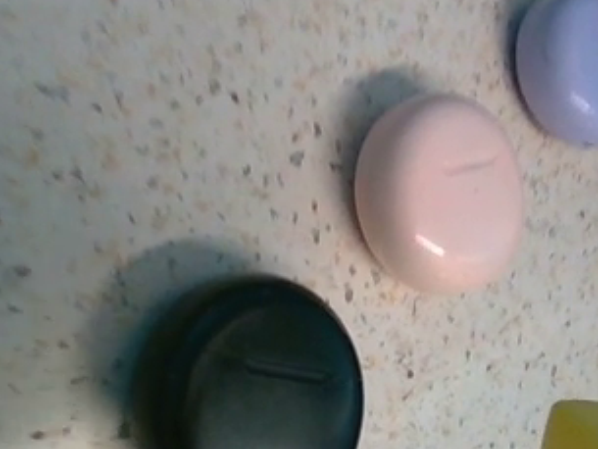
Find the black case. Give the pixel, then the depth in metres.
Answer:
(248, 404), 0.142 metres

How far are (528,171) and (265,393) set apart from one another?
0.125m

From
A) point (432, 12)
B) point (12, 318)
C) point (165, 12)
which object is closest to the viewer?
point (12, 318)

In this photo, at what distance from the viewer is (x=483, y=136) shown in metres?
0.189

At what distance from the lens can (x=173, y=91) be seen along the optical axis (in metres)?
0.159

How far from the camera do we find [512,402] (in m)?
0.218

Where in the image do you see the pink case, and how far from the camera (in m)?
[440,191], 0.180 m

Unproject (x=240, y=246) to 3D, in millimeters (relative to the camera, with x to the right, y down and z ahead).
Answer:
(-13, 4, 167)

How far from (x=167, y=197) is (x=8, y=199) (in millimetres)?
33

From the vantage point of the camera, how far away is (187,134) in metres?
0.161

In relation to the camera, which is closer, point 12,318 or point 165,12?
point 12,318

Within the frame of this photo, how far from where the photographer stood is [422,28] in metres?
0.210

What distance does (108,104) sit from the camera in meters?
0.150

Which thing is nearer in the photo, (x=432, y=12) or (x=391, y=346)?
(x=391, y=346)

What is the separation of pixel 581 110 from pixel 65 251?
0.509 feet

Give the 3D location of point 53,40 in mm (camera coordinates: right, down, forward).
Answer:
(-48, -36, 143)

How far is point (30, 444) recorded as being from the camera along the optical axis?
135 millimetres

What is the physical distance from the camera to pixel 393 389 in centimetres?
19.1
